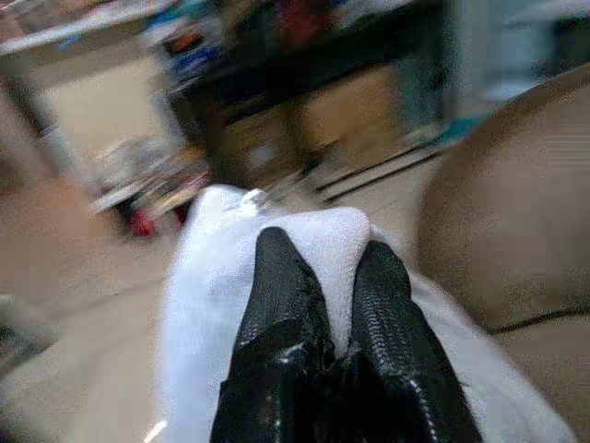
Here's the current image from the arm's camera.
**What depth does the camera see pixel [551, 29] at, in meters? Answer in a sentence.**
Pixel [551, 29] has a depth from the camera of 0.856 m.

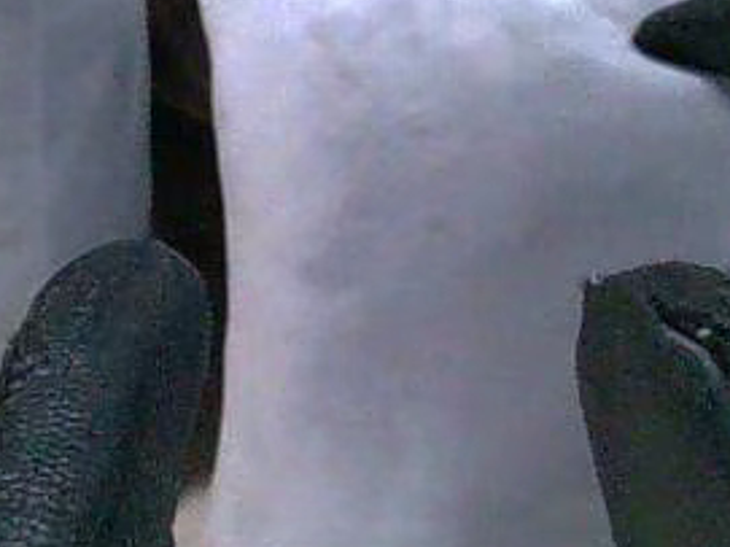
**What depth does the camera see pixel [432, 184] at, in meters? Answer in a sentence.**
Pixel [432, 184] has a depth from the camera of 0.373 m.

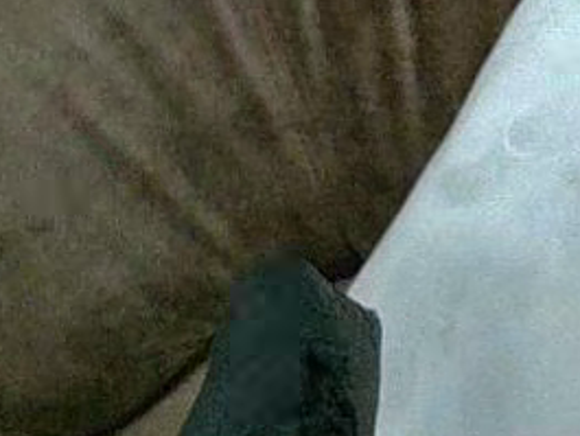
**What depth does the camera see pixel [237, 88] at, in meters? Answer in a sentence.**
Pixel [237, 88] has a depth from the camera of 0.590 m.

